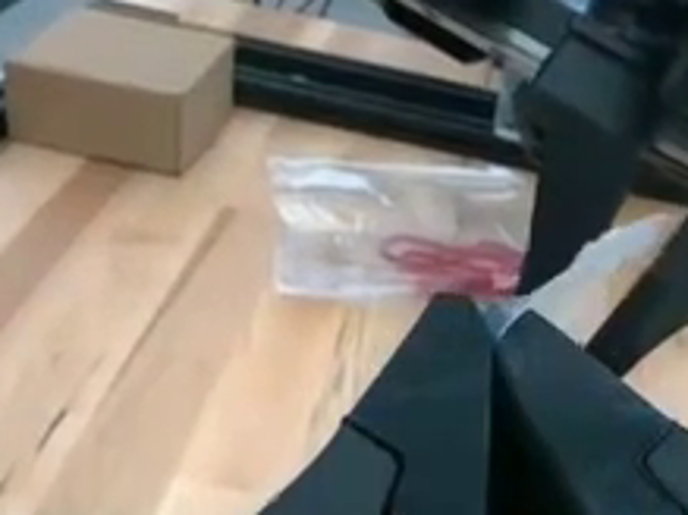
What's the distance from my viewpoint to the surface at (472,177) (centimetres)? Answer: 63.5 cm
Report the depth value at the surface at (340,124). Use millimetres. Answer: 675 mm
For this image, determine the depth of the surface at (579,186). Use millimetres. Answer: 216 mm
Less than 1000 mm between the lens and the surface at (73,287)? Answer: Yep
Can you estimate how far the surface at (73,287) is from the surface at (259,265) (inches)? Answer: 3.7 in
